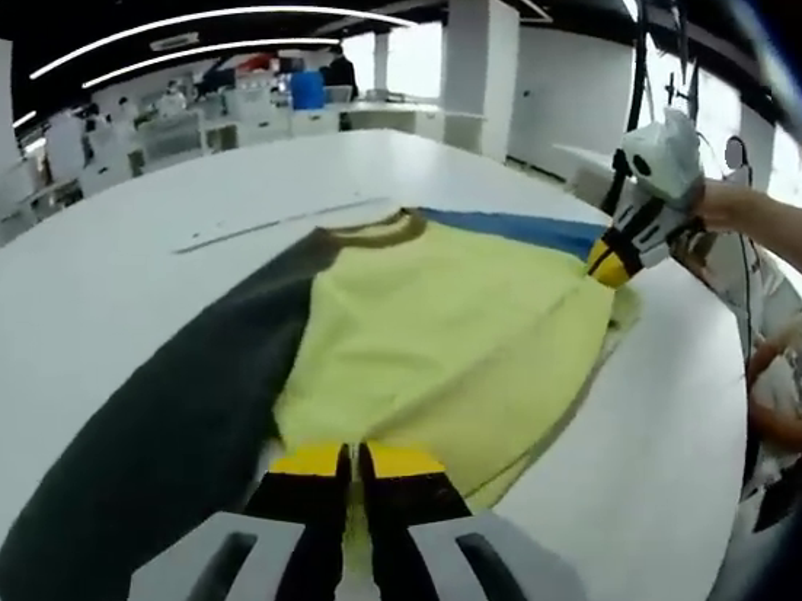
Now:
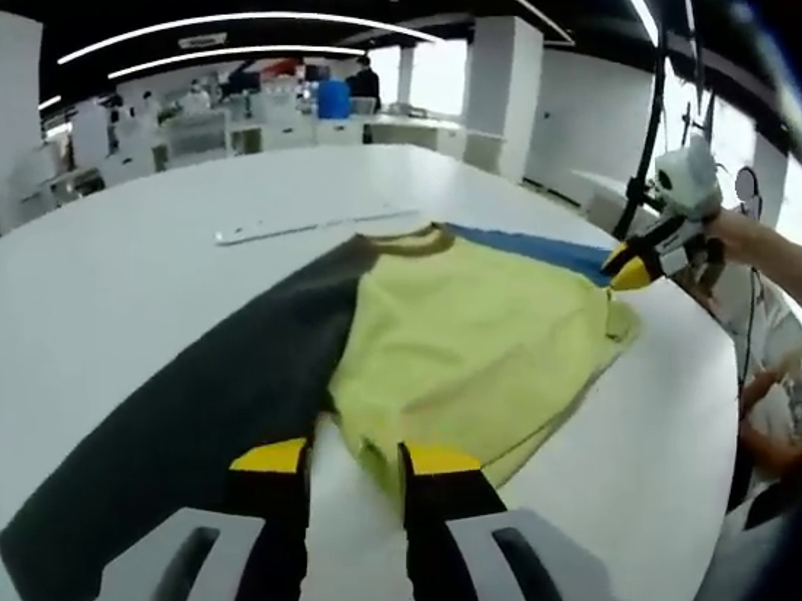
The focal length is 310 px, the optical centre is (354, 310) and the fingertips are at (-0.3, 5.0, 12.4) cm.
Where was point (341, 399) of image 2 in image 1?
[288, 423]
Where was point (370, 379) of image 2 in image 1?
[324, 395]
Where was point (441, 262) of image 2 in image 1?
[410, 252]
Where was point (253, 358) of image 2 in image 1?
[202, 375]
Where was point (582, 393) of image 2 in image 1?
[585, 391]
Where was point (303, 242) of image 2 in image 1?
[263, 240]
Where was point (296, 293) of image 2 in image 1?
[249, 298]
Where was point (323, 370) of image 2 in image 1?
[272, 386]
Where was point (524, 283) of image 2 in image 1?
[506, 268]
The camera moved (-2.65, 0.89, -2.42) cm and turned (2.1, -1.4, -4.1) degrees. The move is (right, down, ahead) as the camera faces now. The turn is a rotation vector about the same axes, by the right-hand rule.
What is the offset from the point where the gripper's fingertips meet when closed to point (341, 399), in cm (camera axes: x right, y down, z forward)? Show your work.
Match in image 1: (288, 423)
Lens distortion: small
With the camera's turn undone = (288, 423) rotated by (-2.1, 1.4, 4.1) degrees = (287, 431)
Disparity in x = 287 - 341 = -54 px
Pixels from centre = 287 - 354 = -67 px
Depth = (focal length * move right - pixels from centre * move ahead) / disparity = (310 * (-2.65) - (-67) * (-2.42)) / (-54) = (-821.5 - 162.14) / (-54) = -983.64 / (-54) = 18.2 cm
Right of the camera ≈ -0.8 cm
Down from the camera ≈ 5.4 cm
Offset = (right, down, depth) - fingertips = (-0.8, 5.4, 18.2) - (-0.3, 5.0, 12.4) = (-0.5, 0.4, 5.8) cm
If I closed now, would that point be between the fingertips? no
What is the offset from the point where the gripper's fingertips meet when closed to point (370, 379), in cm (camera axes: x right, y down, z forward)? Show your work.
Match in image 1: (324, 395)
Lens distortion: small
With the camera's turn undone = (324, 395) rotated by (-2.1, 1.4, 4.1) degrees = (325, 405)
Disparity in x = 325 - 370 = -45 px
Pixels from centre = 325 - 354 = -29 px
Depth = (focal length * move right - pixels from centre * move ahead) / disparity = (310 * (-2.65) - (-29) * (-2.42)) / (-45) = (-821.5 - 70.18) / (-45) = -891.68 / (-45) = 19.8 cm
Right of the camera = (x - centre x) * depth / focal length = (370 - 354) * 19.8 / 310 = 1.0 cm
Down from the camera = (y - centre y) * depth / focal length = (379 - 310) * 19.8 / 310 = 4.4 cm
Offset = (right, down, depth) - fingertips = (1.0, 4.4, 19.8) - (-0.3, 5.0, 12.4) = (1.3, -0.6, 7.4) cm
If I closed now, would that point be between the fingertips? no
